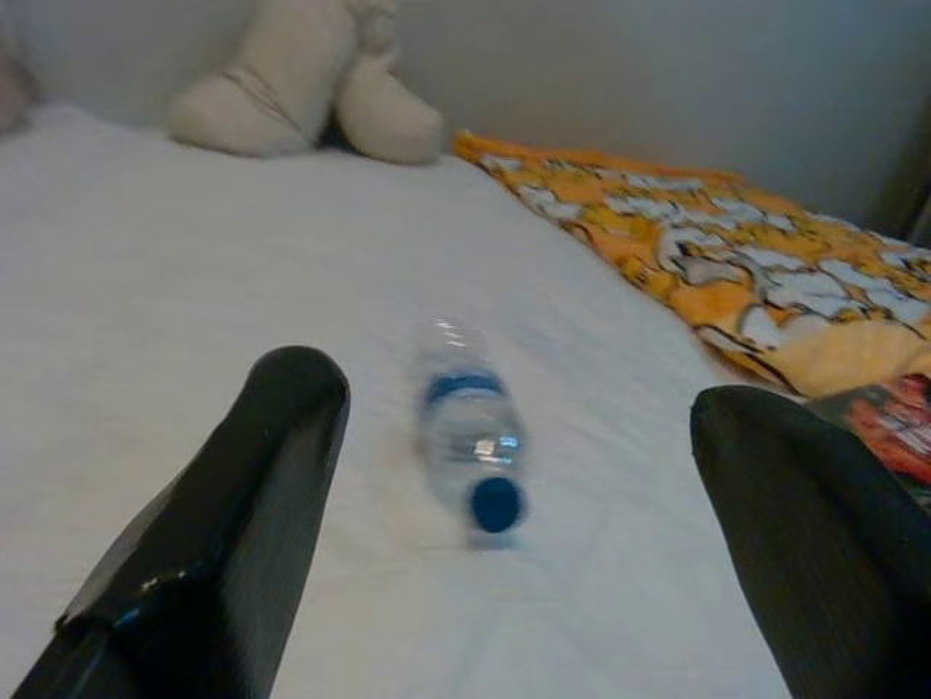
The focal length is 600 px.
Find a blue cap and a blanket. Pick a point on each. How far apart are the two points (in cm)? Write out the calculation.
Blue cap: at (496, 501), depth ≈ 32.1 cm
Blanket: at (809, 299), depth ≈ 76.1 cm
Difference across the image ≈ 44.5 cm
Depth difference = 76.1 - 32.1 = 44.0 cm
Total distance = √(difference across the image² + depth difference²) = √(44.5² + 44.0²) = 62.6 cm
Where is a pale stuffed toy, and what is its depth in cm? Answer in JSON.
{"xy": [314, 58], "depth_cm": 102.1}
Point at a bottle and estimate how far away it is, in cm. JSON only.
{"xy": [470, 425], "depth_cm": 35.9}
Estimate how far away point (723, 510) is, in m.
0.096
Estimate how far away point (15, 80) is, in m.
0.997
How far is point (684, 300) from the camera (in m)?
0.697
